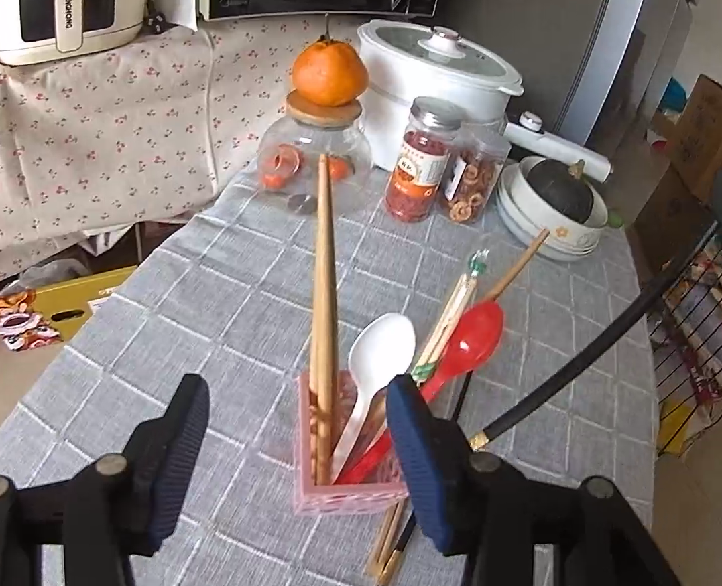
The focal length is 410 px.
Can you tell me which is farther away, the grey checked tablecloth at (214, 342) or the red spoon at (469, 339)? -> the grey checked tablecloth
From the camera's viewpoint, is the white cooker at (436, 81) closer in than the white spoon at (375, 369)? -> nope
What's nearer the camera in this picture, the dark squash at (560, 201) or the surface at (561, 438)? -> the surface at (561, 438)
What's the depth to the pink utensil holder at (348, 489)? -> approx. 8 inches
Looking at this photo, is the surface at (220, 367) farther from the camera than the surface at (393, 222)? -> nope
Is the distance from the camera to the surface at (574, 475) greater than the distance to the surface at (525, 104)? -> nope
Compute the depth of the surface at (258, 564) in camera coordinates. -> approx. 9 inches
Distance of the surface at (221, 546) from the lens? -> approx. 9 inches
